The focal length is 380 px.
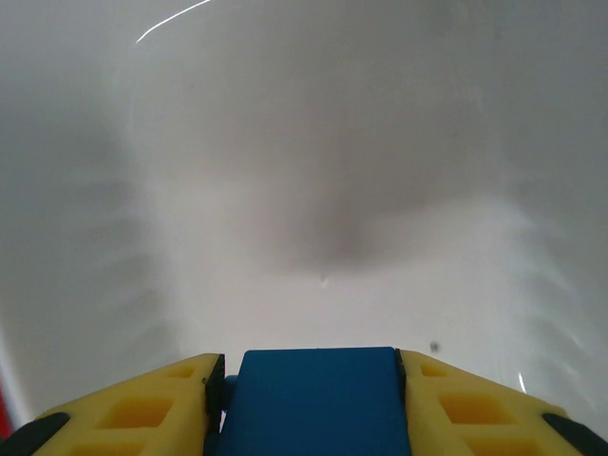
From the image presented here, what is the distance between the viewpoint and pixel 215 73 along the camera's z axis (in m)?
0.137

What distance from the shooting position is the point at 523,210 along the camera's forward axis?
12.3 centimetres

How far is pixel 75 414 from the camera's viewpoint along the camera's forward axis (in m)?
0.063

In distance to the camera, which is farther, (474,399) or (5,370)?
(5,370)

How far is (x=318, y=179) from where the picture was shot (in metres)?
0.138

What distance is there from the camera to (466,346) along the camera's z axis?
137 mm

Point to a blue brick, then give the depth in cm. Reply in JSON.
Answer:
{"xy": [318, 404], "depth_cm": 8.1}

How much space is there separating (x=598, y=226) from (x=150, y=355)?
0.172 metres

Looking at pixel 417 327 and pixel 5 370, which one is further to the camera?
pixel 417 327

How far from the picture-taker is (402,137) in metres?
0.128

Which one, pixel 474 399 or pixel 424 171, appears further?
pixel 424 171

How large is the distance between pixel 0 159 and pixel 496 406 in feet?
0.450

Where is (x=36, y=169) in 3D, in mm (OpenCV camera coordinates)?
(-82, -19, 113)

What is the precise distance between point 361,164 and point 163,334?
11.0cm

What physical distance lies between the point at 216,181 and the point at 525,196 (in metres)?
0.112

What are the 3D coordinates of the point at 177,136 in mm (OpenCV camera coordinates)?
(-50, -38, 146)

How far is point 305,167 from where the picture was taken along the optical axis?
0.139 m

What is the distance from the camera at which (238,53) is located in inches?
5.25
